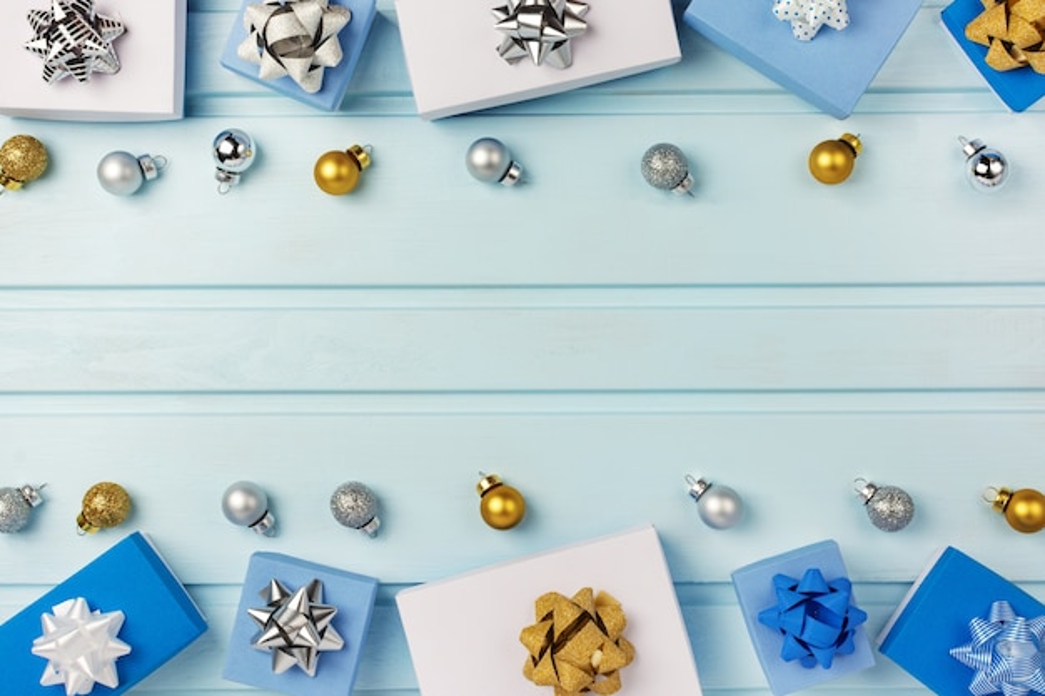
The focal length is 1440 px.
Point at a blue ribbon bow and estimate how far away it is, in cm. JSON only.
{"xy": [813, 618], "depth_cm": 73.9}
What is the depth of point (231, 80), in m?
0.80
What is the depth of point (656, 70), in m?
0.79
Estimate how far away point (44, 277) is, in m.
0.80
